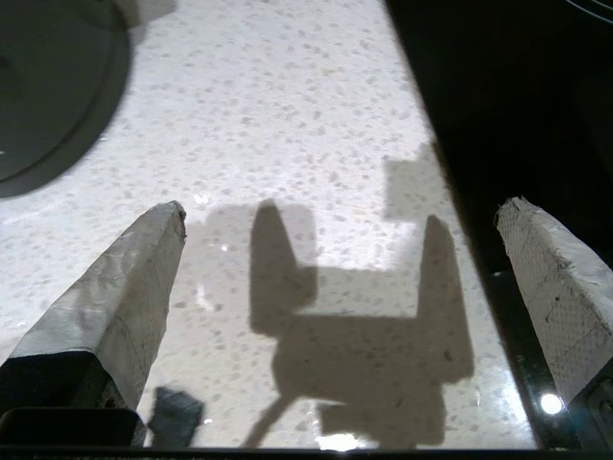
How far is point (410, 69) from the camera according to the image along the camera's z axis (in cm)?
18.8

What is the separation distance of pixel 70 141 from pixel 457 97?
18.5cm

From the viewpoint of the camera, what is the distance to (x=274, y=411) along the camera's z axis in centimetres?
16.6

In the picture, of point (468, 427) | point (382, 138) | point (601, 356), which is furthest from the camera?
point (382, 138)

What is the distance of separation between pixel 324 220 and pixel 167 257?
8.5 cm

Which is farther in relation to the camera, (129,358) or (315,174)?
(315,174)

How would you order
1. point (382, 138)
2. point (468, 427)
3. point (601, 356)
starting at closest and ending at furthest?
point (601, 356) < point (468, 427) < point (382, 138)

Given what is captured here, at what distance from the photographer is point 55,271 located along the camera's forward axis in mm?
202

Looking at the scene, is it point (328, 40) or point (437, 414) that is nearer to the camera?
point (437, 414)

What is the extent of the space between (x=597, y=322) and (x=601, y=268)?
1.6 cm

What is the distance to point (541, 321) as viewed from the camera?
0.325ft

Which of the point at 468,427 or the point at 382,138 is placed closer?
the point at 468,427

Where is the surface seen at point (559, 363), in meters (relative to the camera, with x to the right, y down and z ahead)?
(0.056, 0.030, 0.091)

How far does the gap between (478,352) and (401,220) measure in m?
0.059

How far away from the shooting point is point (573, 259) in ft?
0.298

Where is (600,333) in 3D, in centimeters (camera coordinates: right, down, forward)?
(5.6, 1.9, 7.7)

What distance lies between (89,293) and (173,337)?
10.4 cm

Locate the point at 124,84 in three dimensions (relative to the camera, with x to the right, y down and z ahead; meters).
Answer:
(-0.097, -0.077, 0.220)

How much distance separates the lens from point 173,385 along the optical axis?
176mm

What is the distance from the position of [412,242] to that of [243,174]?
0.083m

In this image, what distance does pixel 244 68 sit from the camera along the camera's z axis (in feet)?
0.687

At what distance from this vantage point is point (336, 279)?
0.568 ft

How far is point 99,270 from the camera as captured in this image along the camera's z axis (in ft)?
0.296
